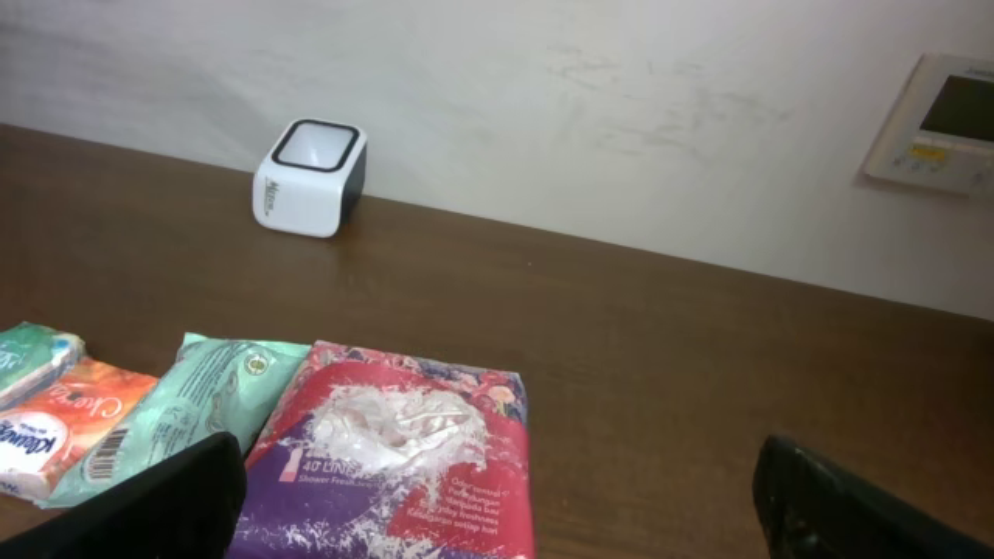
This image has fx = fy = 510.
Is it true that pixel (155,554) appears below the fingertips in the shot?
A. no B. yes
B.
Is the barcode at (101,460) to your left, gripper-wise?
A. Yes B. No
A.
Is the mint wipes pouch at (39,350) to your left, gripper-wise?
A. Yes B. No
A.
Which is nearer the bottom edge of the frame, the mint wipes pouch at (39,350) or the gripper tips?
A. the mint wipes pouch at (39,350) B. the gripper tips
B.
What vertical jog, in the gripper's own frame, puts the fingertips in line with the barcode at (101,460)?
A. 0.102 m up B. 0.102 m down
B.
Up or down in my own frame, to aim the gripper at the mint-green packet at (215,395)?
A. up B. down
B.
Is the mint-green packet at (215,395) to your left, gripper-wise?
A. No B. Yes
B.
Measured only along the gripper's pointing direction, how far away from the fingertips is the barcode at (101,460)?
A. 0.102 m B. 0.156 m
A.
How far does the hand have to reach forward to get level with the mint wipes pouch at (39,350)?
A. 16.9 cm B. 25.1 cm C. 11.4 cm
A.
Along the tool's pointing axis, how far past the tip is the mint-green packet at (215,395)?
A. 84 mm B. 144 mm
B.
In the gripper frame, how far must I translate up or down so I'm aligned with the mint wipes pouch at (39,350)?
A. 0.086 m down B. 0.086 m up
A.
